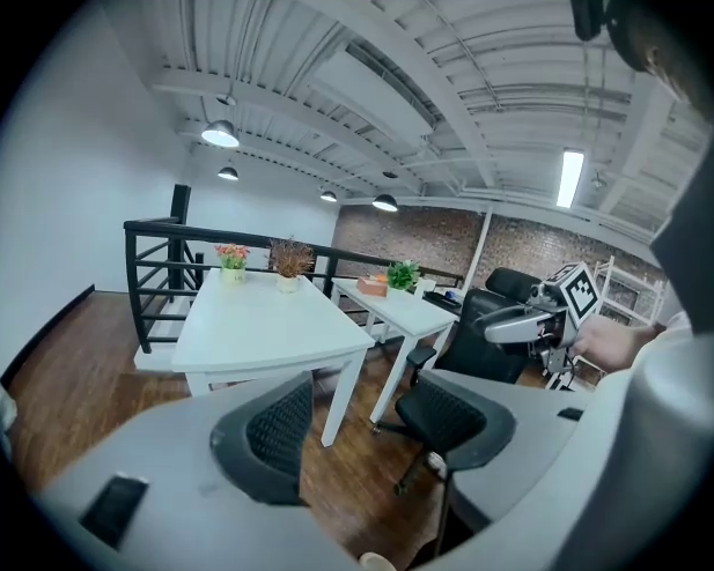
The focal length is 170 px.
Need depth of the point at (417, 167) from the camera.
It's roughly 11.7ft from the lens.

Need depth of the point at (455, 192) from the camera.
It's roughly 10.6ft from the lens.

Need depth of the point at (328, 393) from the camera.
It's roughly 4.0ft from the lens.

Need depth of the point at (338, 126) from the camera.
It's roughly 8.4ft from the lens.

